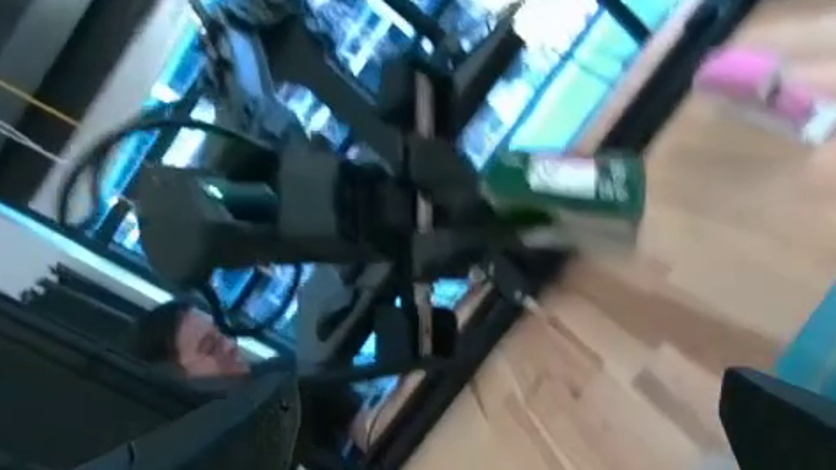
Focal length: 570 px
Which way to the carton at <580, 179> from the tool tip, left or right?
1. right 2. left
1.

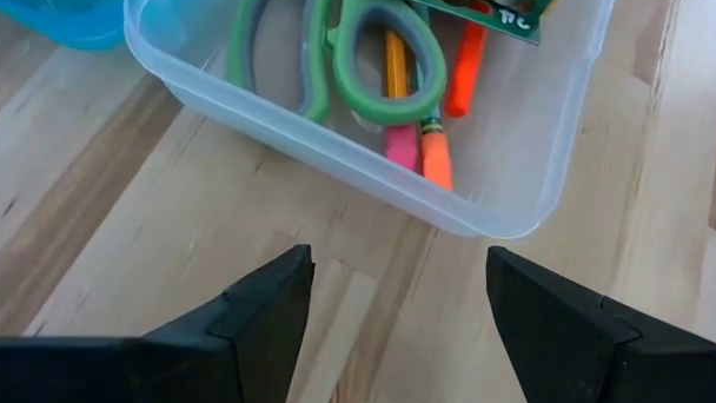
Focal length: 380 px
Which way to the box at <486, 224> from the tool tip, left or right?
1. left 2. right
2.

